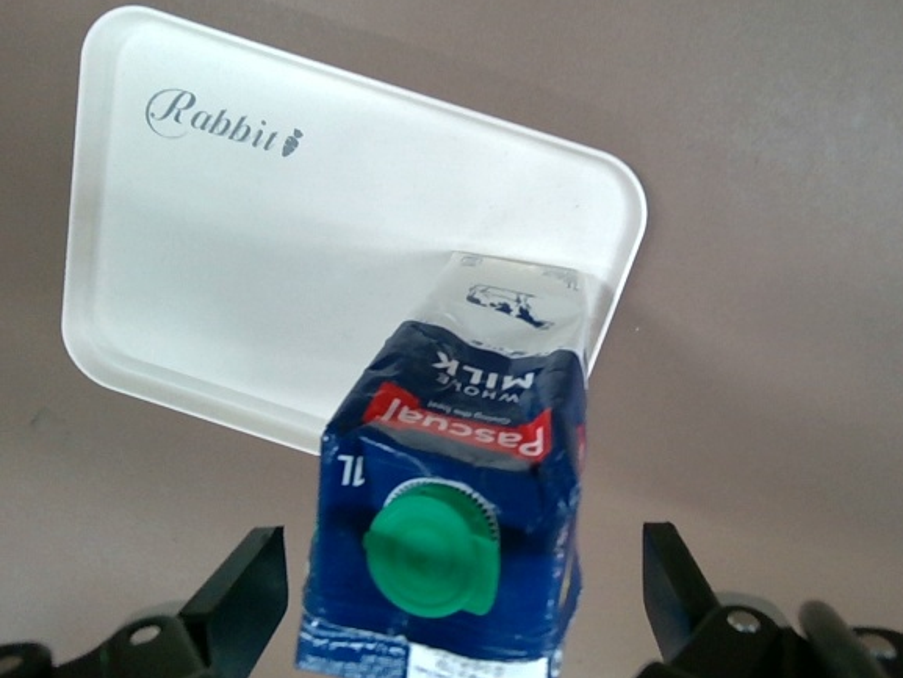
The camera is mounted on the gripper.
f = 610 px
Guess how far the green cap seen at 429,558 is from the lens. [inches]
It's 5.4 in away.
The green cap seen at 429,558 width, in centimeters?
About 3.1 cm, judging by the image.
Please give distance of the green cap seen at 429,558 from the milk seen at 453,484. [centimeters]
Straight line: 1.7 cm.
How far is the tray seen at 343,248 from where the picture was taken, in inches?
Maybe 13.3 in.
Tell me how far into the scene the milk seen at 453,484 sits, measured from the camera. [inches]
Approximately 5.6 in.
